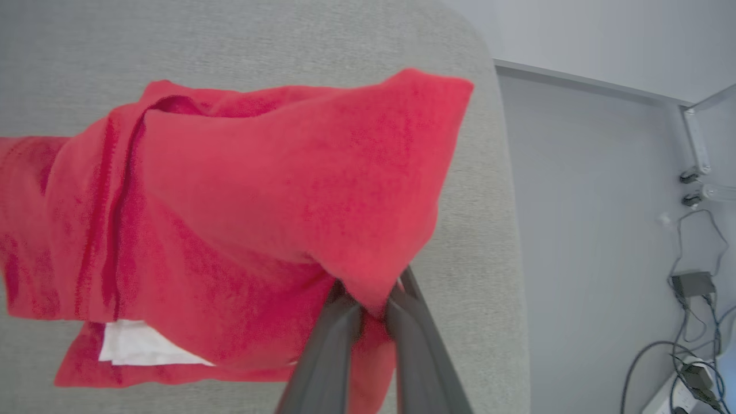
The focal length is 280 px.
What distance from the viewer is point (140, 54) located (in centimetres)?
23.3

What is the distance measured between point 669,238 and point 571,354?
0.493m

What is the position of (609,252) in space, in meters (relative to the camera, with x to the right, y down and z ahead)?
(0.644, 0.118, 0.742)

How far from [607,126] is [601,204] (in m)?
0.264

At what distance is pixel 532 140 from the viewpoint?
77.7 centimetres

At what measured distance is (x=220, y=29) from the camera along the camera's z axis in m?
0.261

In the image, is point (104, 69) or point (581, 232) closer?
point (104, 69)

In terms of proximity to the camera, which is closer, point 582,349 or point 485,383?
point 485,383

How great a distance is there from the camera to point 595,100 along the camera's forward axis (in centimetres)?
85.3

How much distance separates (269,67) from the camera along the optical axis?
259mm

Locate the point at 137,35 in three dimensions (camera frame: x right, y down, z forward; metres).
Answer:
(-0.200, -0.151, 0.238)

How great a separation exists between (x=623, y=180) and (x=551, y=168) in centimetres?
25.0

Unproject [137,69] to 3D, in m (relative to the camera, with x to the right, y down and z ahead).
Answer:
(-0.190, -0.114, 0.227)

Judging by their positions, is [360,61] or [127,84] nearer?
[127,84]

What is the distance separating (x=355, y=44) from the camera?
29.3cm

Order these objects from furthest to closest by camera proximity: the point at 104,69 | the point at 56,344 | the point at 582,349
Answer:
the point at 582,349, the point at 104,69, the point at 56,344

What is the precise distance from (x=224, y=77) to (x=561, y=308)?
0.813 m

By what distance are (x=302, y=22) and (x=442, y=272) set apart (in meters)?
0.280

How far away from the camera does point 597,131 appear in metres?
0.834

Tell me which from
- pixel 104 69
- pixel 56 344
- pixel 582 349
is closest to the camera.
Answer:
pixel 56 344

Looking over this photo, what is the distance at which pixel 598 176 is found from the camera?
2.602ft

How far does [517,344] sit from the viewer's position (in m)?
0.212

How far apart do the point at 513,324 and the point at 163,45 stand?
0.370 m
